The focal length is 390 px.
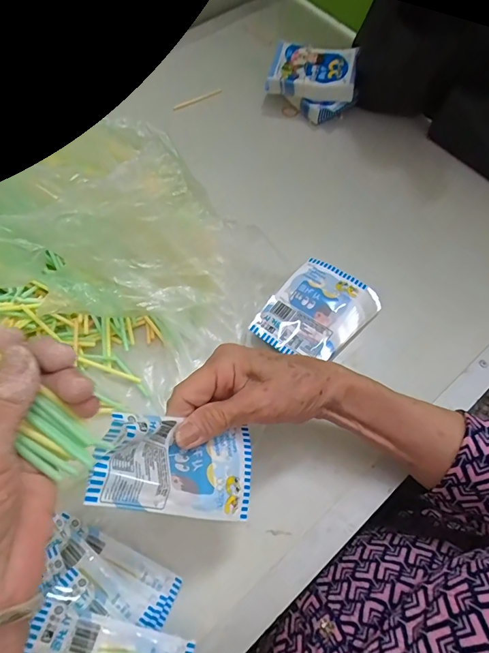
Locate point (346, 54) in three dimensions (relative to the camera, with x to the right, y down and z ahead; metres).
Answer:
(0.128, -0.339, 0.490)

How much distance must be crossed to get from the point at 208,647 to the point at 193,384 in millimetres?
188

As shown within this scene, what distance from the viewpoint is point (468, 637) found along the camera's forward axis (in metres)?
0.219

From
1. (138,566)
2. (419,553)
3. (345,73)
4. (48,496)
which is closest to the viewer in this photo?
(48,496)

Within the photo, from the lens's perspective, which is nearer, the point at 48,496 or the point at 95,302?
the point at 48,496

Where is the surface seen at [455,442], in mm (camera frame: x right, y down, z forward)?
(150, 82, 280)

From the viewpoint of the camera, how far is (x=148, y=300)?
1.056 feet

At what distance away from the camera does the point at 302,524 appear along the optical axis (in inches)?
12.20

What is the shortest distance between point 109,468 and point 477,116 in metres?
0.511

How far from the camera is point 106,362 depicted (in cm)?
36.0

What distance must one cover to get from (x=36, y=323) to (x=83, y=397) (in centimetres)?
19.1

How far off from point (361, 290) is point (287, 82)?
11.57 inches

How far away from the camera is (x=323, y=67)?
48.9 cm

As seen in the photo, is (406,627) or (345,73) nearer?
(406,627)

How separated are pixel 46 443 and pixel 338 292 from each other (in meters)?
0.272

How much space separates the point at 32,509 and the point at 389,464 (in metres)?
0.264

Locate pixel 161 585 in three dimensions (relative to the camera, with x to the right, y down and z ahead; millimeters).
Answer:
(-60, 188, 285)

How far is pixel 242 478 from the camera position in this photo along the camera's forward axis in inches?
10.03

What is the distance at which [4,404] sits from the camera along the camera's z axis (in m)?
0.174

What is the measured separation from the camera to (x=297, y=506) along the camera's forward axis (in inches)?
12.34

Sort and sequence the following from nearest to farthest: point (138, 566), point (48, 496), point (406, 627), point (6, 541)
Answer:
point (6, 541)
point (48, 496)
point (406, 627)
point (138, 566)

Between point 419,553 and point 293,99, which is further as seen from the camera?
point 293,99

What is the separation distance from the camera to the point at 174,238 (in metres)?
0.336
